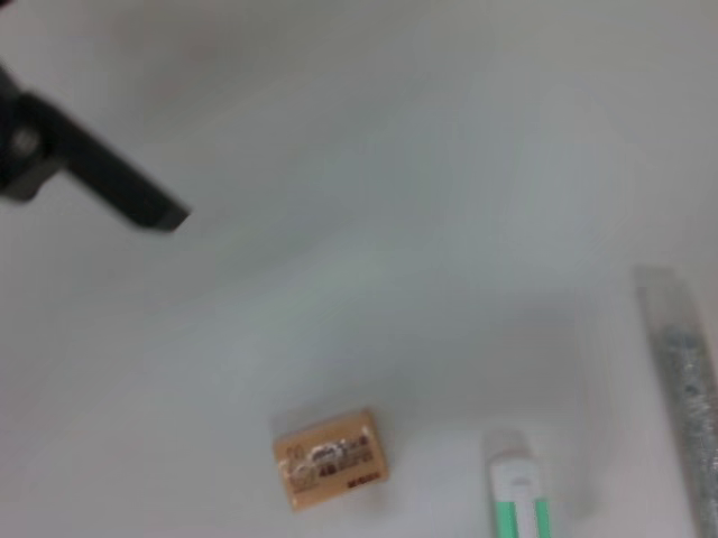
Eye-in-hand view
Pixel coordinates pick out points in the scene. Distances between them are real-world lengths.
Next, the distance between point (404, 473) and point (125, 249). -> 11.9 centimeters
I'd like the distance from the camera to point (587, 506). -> 21.8 centimeters
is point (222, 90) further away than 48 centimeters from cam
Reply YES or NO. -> NO
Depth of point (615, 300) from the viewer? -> 22.5 centimeters
